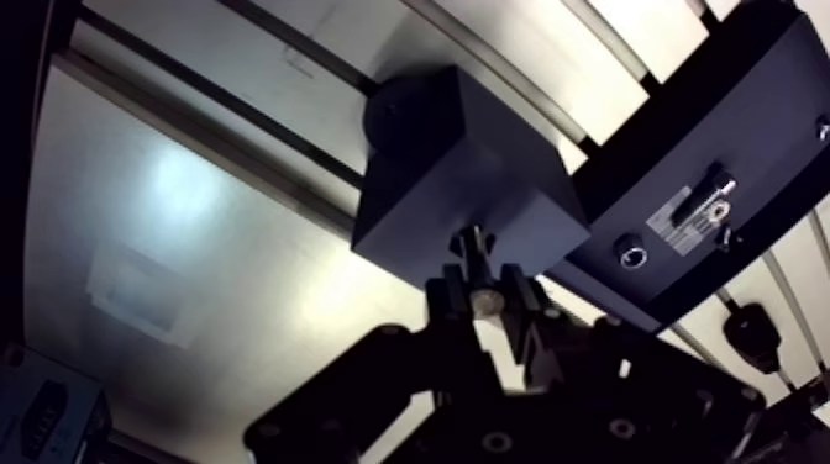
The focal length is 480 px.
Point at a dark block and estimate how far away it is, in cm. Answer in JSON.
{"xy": [457, 161], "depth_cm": 17.2}
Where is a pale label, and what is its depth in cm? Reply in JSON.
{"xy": [677, 220], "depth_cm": 25.3}
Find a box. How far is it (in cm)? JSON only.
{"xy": [38, 412], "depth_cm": 36.3}
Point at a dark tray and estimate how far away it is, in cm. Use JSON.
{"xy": [754, 98], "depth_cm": 20.2}
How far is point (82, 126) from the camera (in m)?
0.227
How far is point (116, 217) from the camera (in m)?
0.272
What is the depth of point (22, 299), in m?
0.346
